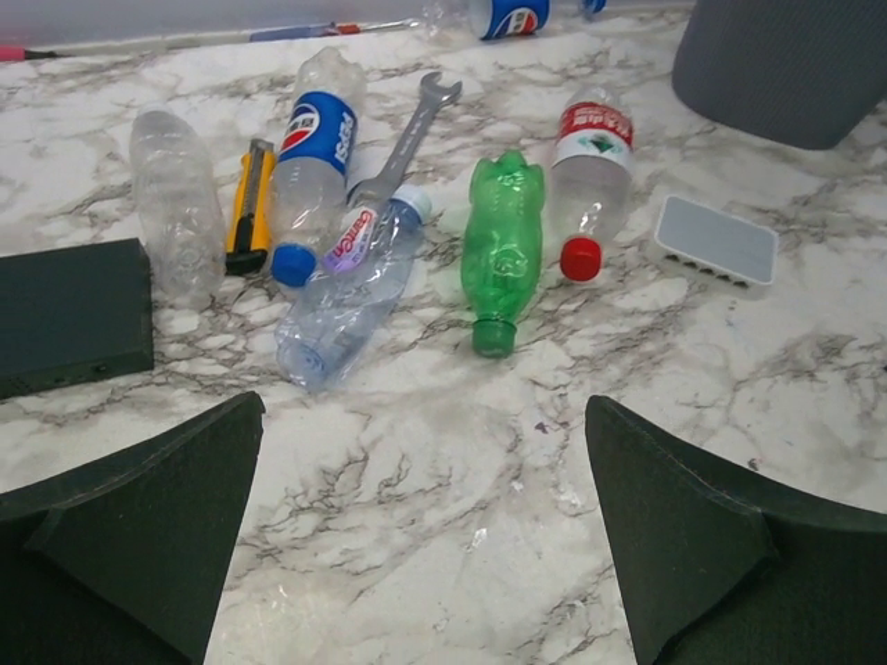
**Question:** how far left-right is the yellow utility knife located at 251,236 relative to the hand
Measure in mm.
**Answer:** Left by 144mm

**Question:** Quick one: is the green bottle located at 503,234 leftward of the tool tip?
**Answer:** No

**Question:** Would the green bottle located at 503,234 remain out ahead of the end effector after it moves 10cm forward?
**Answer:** Yes

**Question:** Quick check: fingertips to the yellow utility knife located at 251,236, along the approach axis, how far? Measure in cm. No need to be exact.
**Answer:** 25cm

